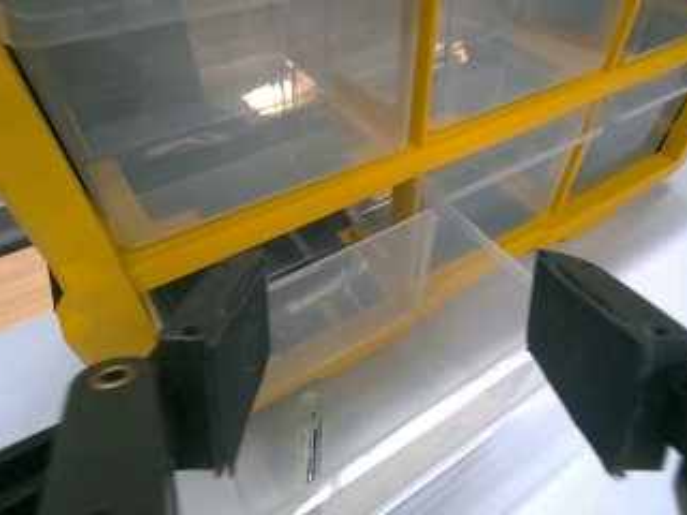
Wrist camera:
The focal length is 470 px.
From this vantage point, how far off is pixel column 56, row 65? 108mm
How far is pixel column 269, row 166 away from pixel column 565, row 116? 159mm
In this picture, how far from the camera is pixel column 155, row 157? 136mm
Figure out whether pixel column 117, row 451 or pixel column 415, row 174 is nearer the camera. pixel column 117, row 451
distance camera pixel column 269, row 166 160mm
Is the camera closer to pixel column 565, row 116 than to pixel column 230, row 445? no
